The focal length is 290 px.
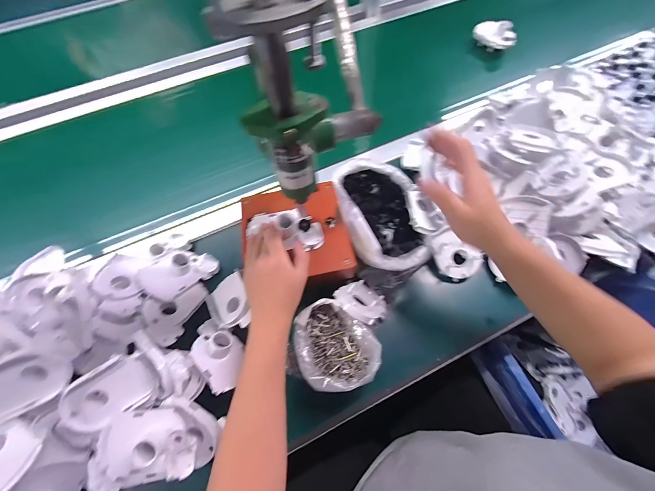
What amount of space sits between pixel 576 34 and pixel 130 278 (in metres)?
1.43

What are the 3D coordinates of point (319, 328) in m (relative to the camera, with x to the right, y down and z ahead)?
(-0.010, 0.111, 0.380)

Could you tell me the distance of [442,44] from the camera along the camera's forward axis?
3.614ft

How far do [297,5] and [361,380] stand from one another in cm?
35.7

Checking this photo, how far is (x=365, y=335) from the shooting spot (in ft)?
1.18

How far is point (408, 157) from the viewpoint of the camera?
533 millimetres

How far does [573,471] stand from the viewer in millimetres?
224

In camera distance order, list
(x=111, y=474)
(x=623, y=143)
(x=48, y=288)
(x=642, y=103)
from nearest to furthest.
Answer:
(x=111, y=474) → (x=48, y=288) → (x=623, y=143) → (x=642, y=103)

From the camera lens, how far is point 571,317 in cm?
29.8

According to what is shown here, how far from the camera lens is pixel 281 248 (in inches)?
13.82

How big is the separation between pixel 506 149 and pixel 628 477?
39.6cm

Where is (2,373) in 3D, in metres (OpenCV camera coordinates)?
(-0.344, 0.136, 0.302)

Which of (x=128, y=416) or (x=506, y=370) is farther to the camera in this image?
(x=506, y=370)

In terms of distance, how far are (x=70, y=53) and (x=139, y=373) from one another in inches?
58.63

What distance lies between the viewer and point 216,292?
0.44m

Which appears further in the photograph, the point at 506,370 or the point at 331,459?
the point at 331,459

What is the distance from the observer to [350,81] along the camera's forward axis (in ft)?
0.97

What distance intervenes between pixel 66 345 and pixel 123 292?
0.09 m

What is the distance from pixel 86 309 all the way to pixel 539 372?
942 millimetres

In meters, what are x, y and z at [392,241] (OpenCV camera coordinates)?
(0.108, -0.006, 0.478)

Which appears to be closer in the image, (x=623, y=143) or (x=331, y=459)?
(x=623, y=143)

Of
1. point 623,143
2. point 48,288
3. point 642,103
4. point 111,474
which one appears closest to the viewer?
point 111,474

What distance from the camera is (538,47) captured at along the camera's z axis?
102.4cm
